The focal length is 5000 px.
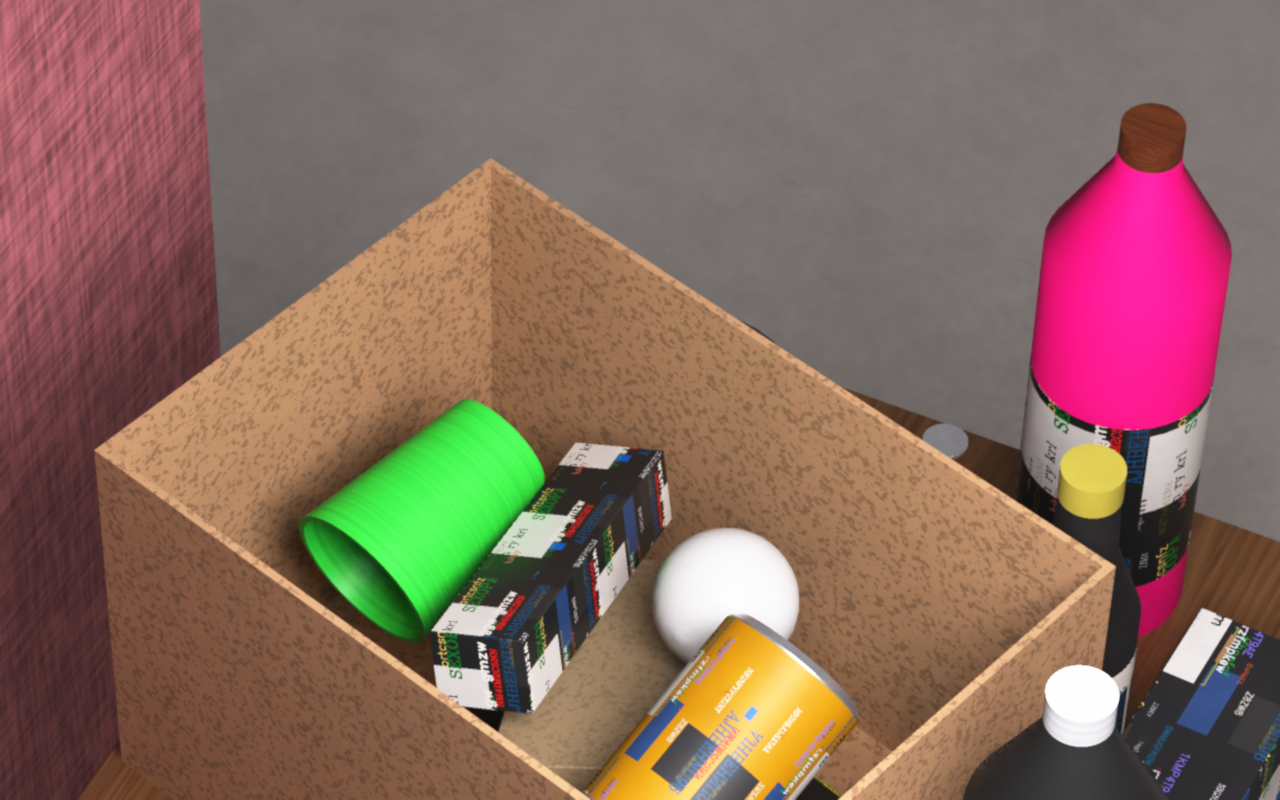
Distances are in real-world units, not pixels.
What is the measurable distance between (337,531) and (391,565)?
0.071 m

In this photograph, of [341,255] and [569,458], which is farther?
[341,255]

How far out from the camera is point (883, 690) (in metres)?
2.392

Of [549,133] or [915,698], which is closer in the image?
[915,698]

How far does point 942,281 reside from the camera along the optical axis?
11.723ft

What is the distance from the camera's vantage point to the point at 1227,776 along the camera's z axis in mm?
2324

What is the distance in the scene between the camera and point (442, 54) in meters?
3.727

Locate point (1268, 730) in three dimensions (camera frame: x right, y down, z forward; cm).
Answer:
(29.5, 15.5, 234.4)

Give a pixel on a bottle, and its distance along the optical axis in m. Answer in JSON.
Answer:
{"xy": [1130, 346], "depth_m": 2.317}

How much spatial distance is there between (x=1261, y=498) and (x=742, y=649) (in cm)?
133.3

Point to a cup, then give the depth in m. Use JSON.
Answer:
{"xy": [424, 518], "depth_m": 2.291}

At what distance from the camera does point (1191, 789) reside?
2.318m

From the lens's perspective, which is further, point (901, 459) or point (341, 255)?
point (341, 255)

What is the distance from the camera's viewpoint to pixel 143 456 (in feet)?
7.461

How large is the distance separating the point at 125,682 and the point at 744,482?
1.010 ft

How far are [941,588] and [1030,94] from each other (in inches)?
56.79

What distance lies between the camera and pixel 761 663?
84.78 inches

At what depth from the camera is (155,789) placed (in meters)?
2.396

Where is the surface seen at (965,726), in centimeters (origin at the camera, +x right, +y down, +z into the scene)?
(14.2, 14.2, 217.4)
